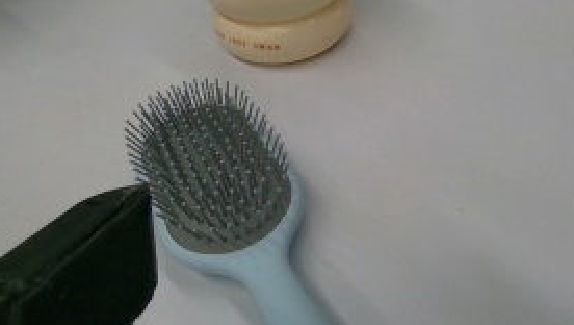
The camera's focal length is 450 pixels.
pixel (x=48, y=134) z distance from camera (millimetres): 306
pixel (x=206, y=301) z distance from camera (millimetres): 208
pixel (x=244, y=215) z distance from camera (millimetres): 208
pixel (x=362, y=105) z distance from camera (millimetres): 283
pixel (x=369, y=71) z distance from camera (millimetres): 305
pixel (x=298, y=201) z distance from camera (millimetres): 218
